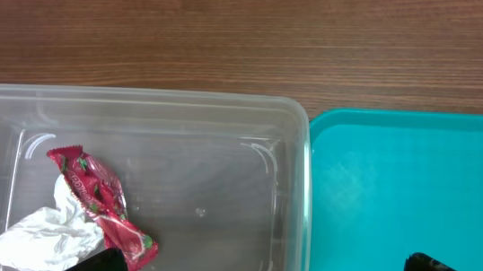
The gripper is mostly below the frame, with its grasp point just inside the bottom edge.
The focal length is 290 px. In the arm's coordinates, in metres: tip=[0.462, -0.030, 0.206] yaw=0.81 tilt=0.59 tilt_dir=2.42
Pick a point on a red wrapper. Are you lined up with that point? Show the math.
Red wrapper: at (100, 201)
Going straight down, the gripper lands at: (270, 221)
Gap right in the picture: about -0.158 m
Gap up in the picture: about 0.018 m
Picture right, in the arm's axes = (cos(yaw), sin(yaw)) = (cos(0.81), sin(0.81)) = (0.689, 0.724)
Picture up, in the arm's axes = (-sin(yaw), cos(yaw)) = (-0.724, 0.689)
Move = gap right * picture right + gap up * picture up = -0.158 * (0.689, 0.724) + 0.018 * (-0.724, 0.689) = (-0.122, -0.102) m
New position = tip + move = (0.462, -0.030) + (-0.122, -0.102) = (0.340, -0.132) m
Distance to move = sqrt((-0.122)^2 + (-0.102)^2) = 0.159 m
Lined up (within 0.02 m)? 0.159 >= 0.02, so no
